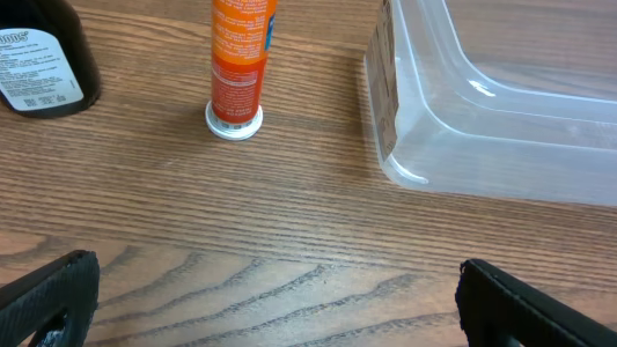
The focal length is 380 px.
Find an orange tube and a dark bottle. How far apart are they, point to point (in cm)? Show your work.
Orange tube: pixel (242, 29), depth ~ 15.2 cm
Dark bottle: pixel (15, 29), depth ~ 15.8 cm
Gap across the image ~ 9.7 cm
Depth gap = 15.8 - 15.2 = 0.6 cm
Straight-line distance = sqrt(gap across the image**2 + depth gap**2) = sqrt(9.7**2 + 0.6**2) = 9.7 cm
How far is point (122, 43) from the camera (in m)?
0.249
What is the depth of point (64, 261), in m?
0.083
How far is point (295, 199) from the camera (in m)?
0.208
